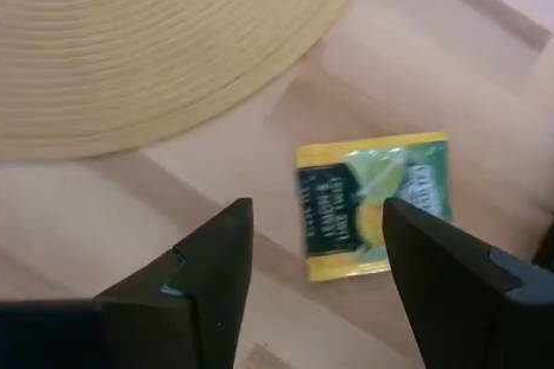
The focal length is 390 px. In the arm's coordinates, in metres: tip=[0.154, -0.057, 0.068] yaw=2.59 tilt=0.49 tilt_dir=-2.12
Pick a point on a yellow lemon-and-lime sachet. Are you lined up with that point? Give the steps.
Yellow lemon-and-lime sachet: pixel (356, 172)
Where the gripper would land: (311, 212)
Offset right in the image ≈ 0.022 m
Offset up in the image ≈ 0.019 m
Image right, in the arm's axes = (cos(yaw), sin(yaw)) = (cos(2.59), sin(2.59)) = (-0.852, 0.524)
Image up, in the arm's axes = (-sin(yaw), cos(yaw)) = (-0.524, -0.852)
Move = offset right * image right + offset up * image up = 0.022 * (-0.852, 0.524) + 0.019 * (-0.524, -0.852) = (-0.029, -0.005) m
Target = tip + move = (0.154, -0.057) + (-0.029, -0.005) = (0.125, -0.062) m
Distance to move = sqrt((-0.029)^2 + (-0.005)^2) = 0.029 m
Lined up (within 0.02 m)? 0.029 >= 0.02, so no
